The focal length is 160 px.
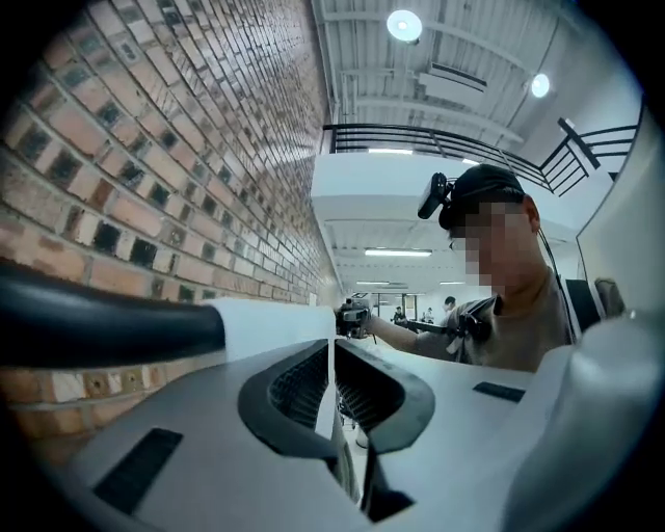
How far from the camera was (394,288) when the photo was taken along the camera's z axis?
569.9 cm

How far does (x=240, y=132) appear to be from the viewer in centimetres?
40.9

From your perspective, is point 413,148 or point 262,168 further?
point 413,148

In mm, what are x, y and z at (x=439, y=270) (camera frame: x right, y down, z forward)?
(3599, 226, 4641)

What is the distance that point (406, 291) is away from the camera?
5824mm

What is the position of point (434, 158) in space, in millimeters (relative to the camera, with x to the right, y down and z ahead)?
(1180, -1206, 1395)

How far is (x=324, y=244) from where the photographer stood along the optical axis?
87.31 inches

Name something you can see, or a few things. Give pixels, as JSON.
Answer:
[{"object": "cloth", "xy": [272, 324]}]

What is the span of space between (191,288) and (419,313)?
6738 millimetres

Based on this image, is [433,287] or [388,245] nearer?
[388,245]

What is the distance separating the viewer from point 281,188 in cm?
78.4

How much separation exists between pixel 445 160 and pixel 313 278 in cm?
202.8

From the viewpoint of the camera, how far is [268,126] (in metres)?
0.57

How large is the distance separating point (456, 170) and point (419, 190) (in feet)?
2.20

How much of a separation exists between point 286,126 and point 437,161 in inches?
64.32

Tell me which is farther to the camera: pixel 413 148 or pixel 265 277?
pixel 413 148

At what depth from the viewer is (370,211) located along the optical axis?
5.151ft

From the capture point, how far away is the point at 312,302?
152.7 centimetres
